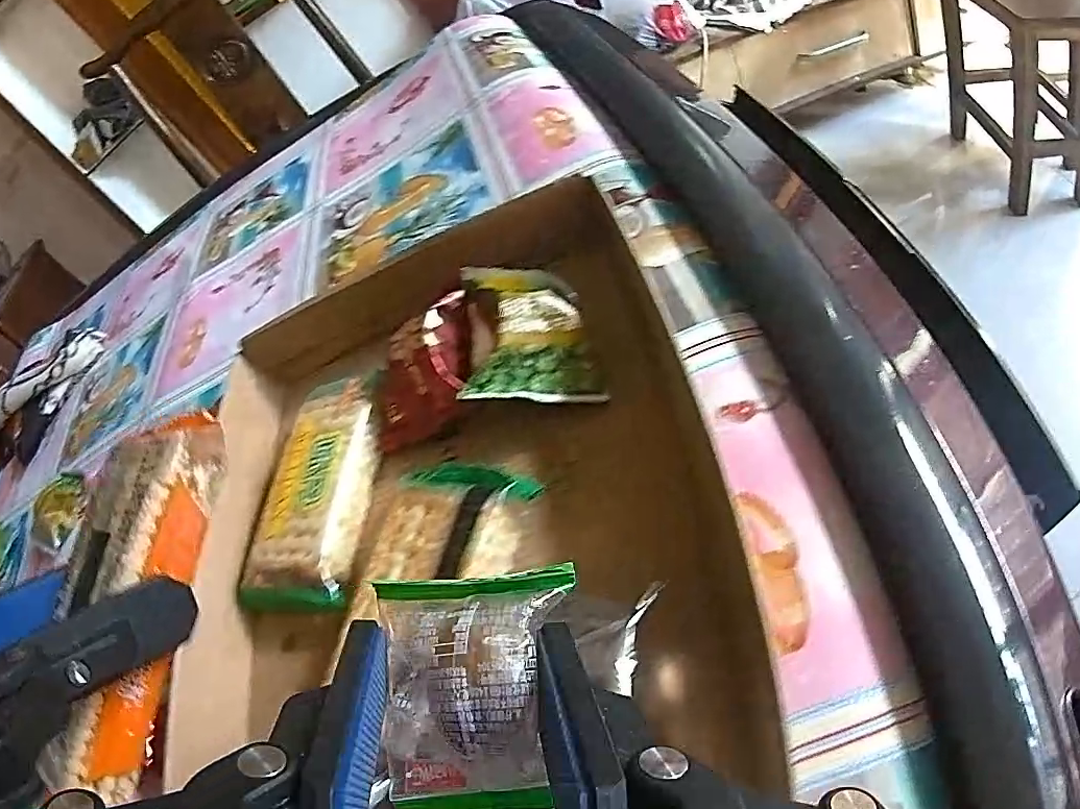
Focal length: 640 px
Please estimate the real-world length of the yellow cracker pack located at (312, 510), taking its longest visible dimension. Report lengths in meters. 0.107
Which sits further from the lens, the yellow cracker pack located at (312, 510) or the green-edged cracker pack located at (437, 520)? yellow cracker pack
how far apart the green-edged cracker pack located at (437, 520) and the green-and-white packet located at (536, 348)
Report lengths in meters. 0.075
Give the depth of the red packet located at (422, 369) relative to the camera. Report lengths in meters. 0.249
